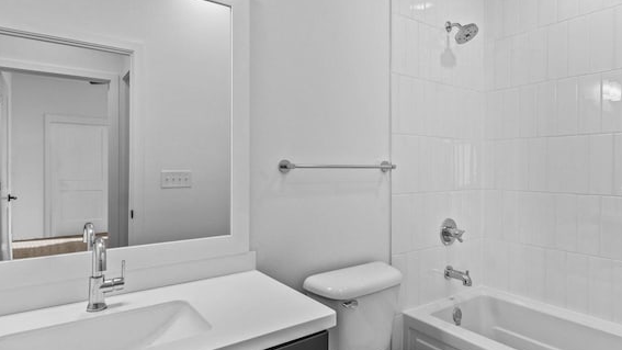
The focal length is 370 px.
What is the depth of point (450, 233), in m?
2.121
